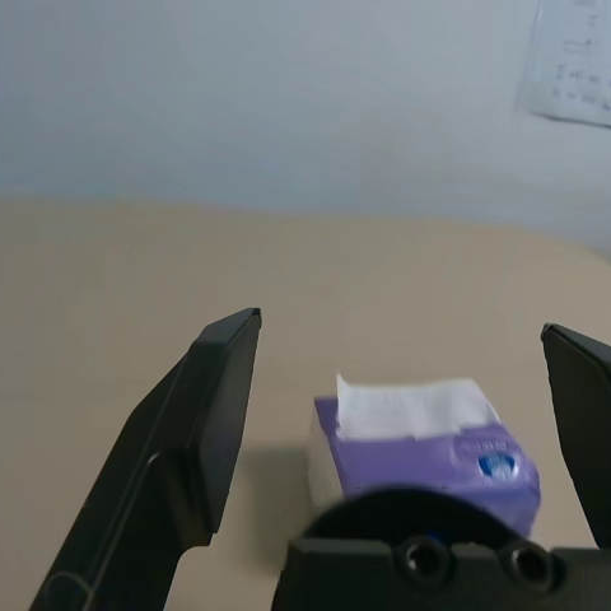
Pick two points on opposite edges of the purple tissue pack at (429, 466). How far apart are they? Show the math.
Real span ≈ 13.4 cm
Edge pixels: (310, 449), (539, 483)
Span in pixels = √((539 - 310)² + (483 - 449)²) = 232 px
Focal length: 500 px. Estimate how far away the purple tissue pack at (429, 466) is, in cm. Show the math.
Distance from the camera = focal length × real span / span in pixels = 500 × 13.4 / 232 = 28.9 cm
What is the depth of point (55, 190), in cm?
88.9
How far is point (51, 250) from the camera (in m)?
0.626
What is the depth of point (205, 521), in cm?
8.7
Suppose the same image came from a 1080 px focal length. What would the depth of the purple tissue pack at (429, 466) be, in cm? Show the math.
Distance from the camera = focal length × real span / span in pixels = 1080 × 13.4 / 232 = 62.4 cm
